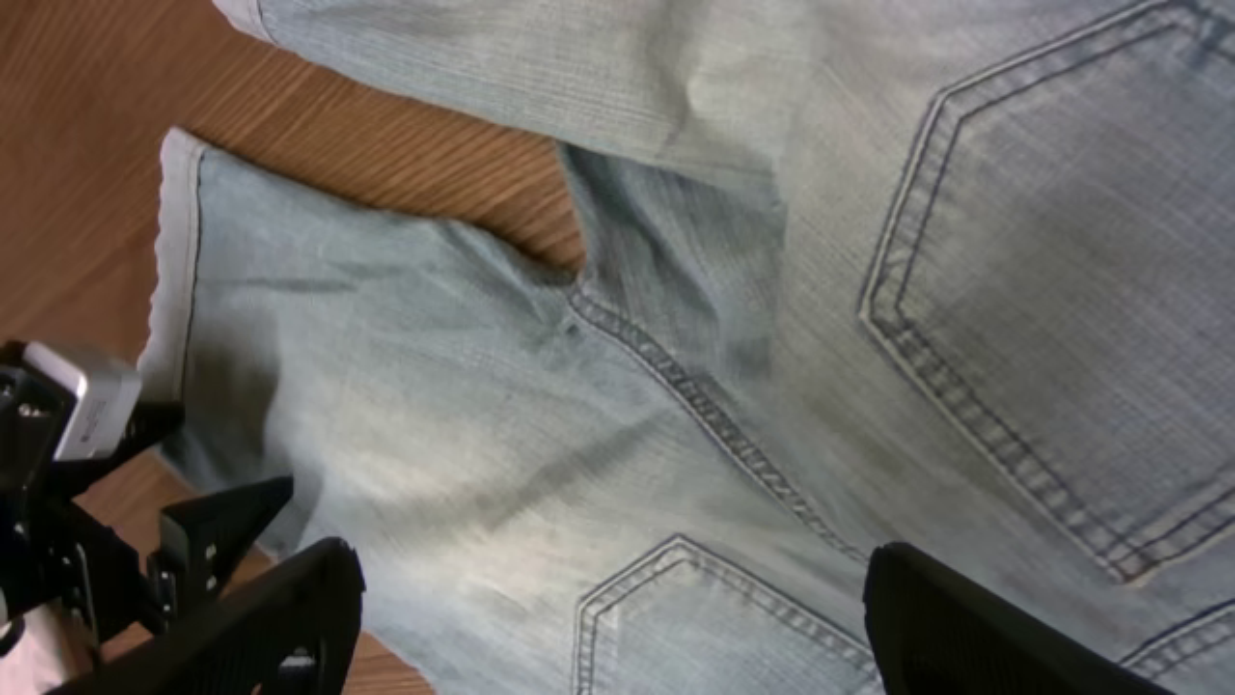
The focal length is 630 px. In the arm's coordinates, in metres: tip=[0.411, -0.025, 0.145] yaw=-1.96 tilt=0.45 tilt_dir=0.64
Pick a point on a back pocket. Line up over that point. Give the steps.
Back pocket: at (1048, 300)
Going straight down, the gripper lands at: (772, 365)
Offset right in the image ≈ 0.084 m
Offset up in the image ≈ 0.029 m
Image right, in the arm's axes = (cos(yaw), sin(yaw)) = (cos(-1.96), sin(-1.96)) = (-0.379, -0.925)
Image up, in the arm's axes = (-sin(yaw), cos(yaw)) = (0.925, -0.379)
Move = offset right · image right + offset up · image up = 0.084 · (-0.379, -0.925) + 0.029 · (0.925, -0.379) = (-0.005, -0.089) m
New position = tip + move = (0.411, -0.025) + (-0.005, -0.089) = (0.406, -0.114) m
Distance to move = √((-0.005)² + (-0.089)²) = 0.089 m
Lined up to begin with (within 0.02 m)? 0.089 ≥ 0.02, so no
